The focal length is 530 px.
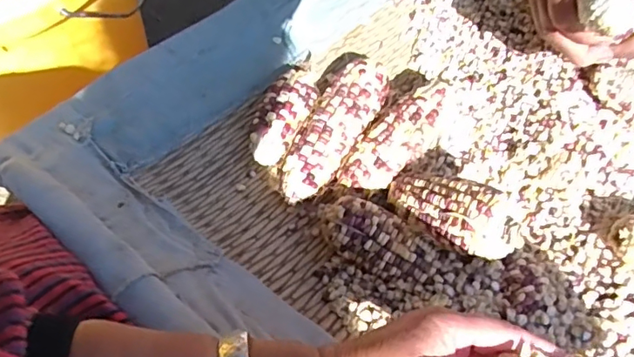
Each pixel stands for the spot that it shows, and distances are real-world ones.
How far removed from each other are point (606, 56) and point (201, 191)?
353 mm

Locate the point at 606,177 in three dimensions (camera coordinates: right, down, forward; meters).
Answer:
(0.248, -0.001, 0.451)

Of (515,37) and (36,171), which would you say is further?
(515,37)

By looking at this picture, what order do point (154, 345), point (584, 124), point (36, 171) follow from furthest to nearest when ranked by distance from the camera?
point (584, 124)
point (36, 171)
point (154, 345)

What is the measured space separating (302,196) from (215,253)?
3.44 inches

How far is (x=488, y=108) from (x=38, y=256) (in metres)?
0.40

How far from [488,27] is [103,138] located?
39.5 cm

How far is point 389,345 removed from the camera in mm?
255

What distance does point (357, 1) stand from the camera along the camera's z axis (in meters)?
0.58

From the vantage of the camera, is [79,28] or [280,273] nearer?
[280,273]

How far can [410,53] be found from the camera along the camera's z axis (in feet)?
1.82

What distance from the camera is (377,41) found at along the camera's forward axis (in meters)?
0.56

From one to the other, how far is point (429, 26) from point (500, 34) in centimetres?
7.4

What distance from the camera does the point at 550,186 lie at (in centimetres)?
46.0

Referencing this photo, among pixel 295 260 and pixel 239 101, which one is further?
pixel 239 101

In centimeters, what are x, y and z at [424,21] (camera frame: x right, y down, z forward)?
(11.7, -17.1, 57.4)

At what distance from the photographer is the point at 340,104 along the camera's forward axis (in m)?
0.47

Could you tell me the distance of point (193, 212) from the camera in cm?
44.0

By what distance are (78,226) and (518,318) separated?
0.33 meters

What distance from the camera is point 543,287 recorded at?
39.1 centimetres

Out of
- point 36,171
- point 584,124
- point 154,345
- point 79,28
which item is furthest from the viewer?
point 79,28

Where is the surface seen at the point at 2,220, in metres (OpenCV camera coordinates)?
(-0.229, 0.031, 0.383)

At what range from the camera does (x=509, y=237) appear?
0.36 metres
